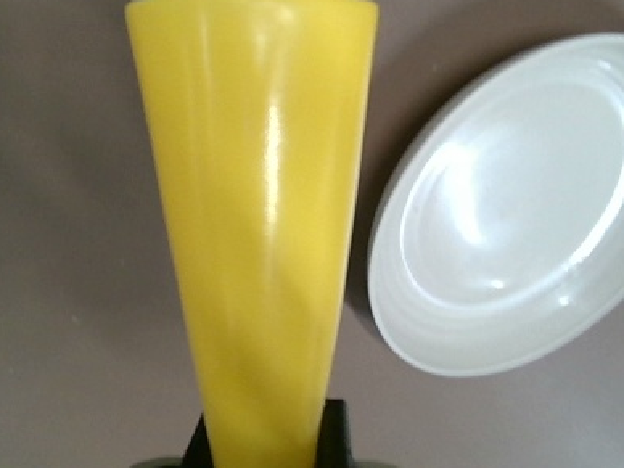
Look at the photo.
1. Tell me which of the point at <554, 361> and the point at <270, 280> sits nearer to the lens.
The point at <270, 280>, by the look of it.
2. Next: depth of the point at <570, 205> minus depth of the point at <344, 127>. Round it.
24 cm behind.
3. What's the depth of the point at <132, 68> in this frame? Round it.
The camera is 22 cm from the point at <132, 68>.
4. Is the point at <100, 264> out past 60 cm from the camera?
No
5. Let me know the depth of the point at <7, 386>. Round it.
Its depth is about 28 cm.
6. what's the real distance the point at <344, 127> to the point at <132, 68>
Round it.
I get 15 cm.
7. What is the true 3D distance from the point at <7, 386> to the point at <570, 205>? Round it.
Estimated: 30 cm.
